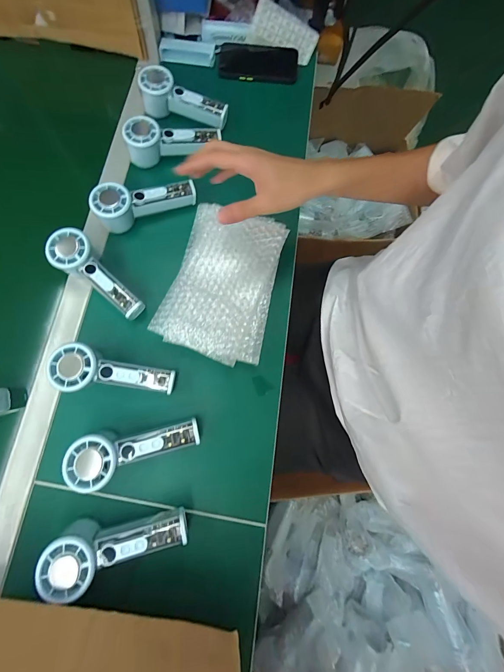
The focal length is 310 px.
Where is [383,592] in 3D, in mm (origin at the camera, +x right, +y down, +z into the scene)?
(248, 487, 749)

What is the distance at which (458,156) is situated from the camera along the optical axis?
30.8cm

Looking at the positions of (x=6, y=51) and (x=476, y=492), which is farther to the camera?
(x=6, y=51)

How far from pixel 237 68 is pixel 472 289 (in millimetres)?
593

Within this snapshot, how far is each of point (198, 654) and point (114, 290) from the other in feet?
1.243

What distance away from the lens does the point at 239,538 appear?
42.6cm

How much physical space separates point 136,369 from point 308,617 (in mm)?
611

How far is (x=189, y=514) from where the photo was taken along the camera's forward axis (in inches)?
16.73

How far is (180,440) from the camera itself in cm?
40.2

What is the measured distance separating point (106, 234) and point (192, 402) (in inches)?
11.22

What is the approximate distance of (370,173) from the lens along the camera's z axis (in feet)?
1.078

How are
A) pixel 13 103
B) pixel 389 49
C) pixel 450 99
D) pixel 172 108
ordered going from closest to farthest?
pixel 172 108, pixel 13 103, pixel 389 49, pixel 450 99

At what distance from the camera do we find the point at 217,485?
17.23 inches

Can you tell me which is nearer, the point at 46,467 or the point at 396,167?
the point at 396,167

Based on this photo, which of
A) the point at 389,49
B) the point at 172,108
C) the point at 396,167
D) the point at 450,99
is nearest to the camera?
the point at 396,167

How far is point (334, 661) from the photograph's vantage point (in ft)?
2.242

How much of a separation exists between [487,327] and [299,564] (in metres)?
0.688

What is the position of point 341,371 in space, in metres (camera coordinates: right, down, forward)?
(0.116, 0.039, 0.452)

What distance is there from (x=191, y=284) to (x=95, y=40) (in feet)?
1.677

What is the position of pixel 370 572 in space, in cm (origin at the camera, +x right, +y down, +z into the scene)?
(23.0, 46.6, 76.7)

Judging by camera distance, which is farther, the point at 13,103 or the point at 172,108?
the point at 13,103

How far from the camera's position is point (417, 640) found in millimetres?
734

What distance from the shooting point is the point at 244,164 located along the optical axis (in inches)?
11.92
